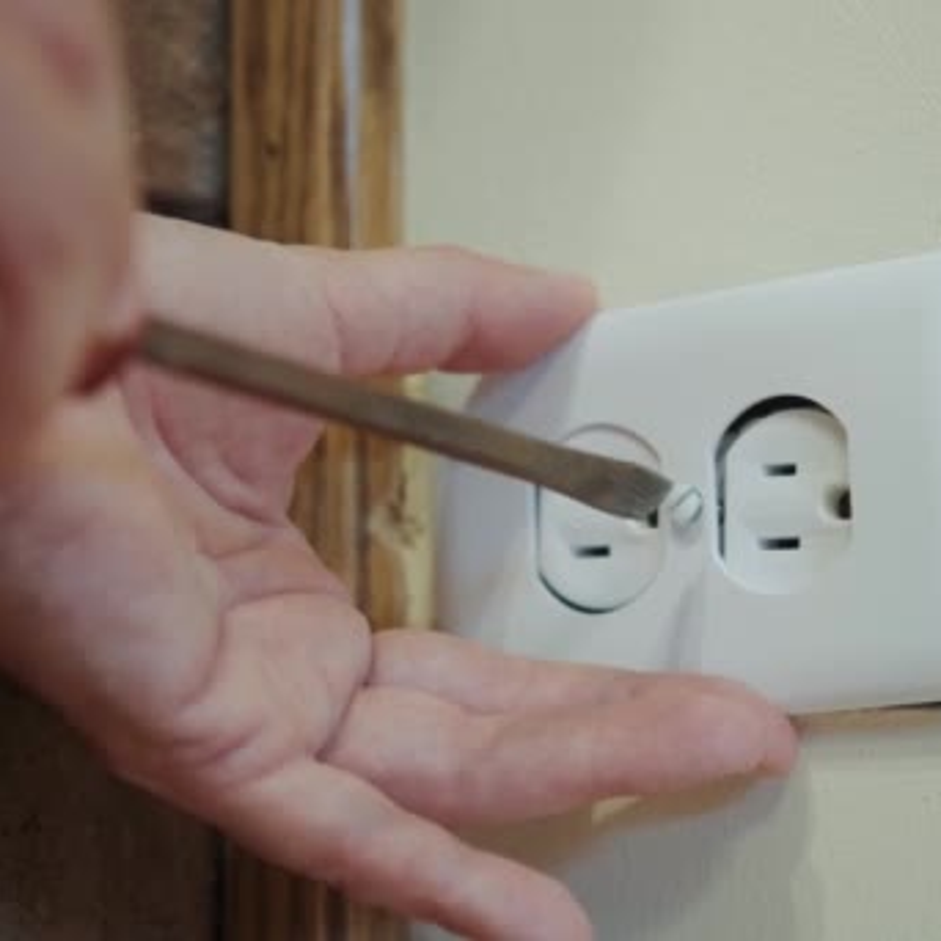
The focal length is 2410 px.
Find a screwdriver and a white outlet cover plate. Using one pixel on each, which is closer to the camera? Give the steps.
Screwdriver: at (416, 422), depth ≈ 34.3 cm
White outlet cover plate: at (686, 408), depth ≈ 42.3 cm
Compare the depths: 34.3 < 42.3
Answer: screwdriver
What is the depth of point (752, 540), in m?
0.42
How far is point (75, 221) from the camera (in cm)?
26.3
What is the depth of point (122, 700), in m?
0.37
